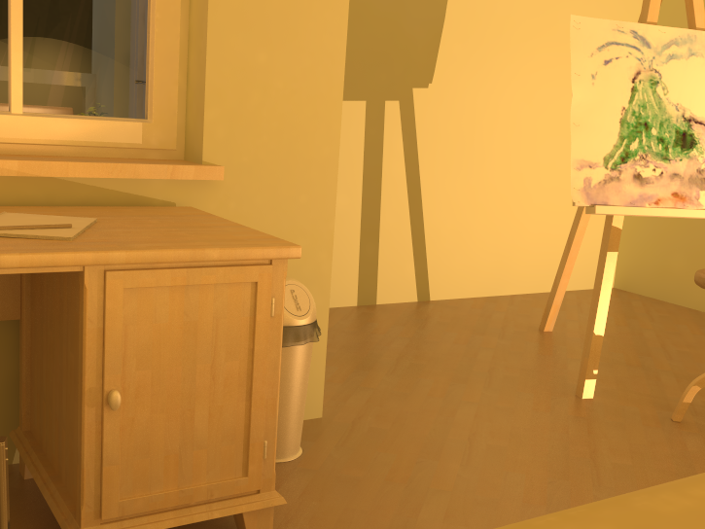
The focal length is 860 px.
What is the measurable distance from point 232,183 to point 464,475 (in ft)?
3.61

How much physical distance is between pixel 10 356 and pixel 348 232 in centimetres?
237

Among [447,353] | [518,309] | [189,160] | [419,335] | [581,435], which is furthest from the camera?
[518,309]

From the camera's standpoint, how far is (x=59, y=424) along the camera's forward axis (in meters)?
2.03

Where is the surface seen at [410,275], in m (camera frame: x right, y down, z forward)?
(0.32, 0.06, 4.76)

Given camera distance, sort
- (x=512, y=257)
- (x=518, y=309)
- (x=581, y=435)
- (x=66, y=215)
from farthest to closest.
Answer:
(x=512, y=257), (x=518, y=309), (x=581, y=435), (x=66, y=215)

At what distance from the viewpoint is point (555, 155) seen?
5.16m

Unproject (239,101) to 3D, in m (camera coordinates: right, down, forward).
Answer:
(-0.33, -0.48, 2.55)

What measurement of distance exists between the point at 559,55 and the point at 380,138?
52.0 inches

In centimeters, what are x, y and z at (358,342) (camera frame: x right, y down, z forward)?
(3, 35, 388)

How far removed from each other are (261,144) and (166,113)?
290 mm

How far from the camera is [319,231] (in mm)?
2773

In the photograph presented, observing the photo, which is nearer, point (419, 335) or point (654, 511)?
point (654, 511)

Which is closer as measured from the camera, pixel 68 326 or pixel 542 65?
pixel 68 326

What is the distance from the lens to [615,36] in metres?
3.29

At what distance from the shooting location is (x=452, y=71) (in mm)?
4647

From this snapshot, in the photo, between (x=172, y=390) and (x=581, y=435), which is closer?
(x=172, y=390)

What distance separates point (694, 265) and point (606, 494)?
10.00 feet

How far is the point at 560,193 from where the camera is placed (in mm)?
5237

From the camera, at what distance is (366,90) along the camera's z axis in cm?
439

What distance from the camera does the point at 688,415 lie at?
3179 mm

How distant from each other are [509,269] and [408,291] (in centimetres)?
73

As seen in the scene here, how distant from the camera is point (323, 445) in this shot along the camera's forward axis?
8.76 feet
